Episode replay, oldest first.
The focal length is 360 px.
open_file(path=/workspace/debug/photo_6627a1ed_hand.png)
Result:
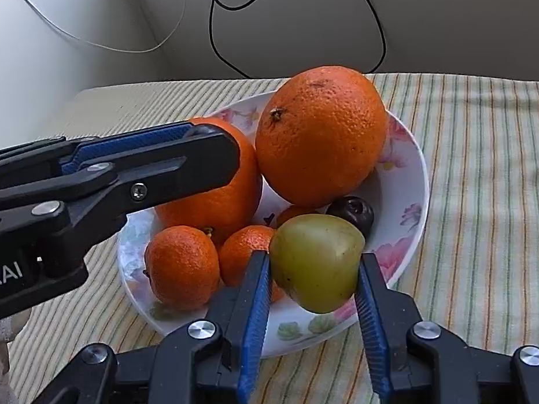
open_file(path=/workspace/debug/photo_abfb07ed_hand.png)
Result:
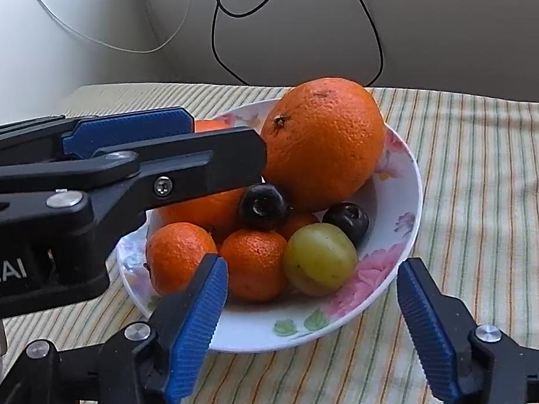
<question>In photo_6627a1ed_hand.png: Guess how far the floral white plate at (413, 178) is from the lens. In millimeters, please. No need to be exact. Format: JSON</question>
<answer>{"estimate_mm": 169}</answer>
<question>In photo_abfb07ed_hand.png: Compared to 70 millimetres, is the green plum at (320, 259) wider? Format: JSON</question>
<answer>{"estimate": false}</answer>
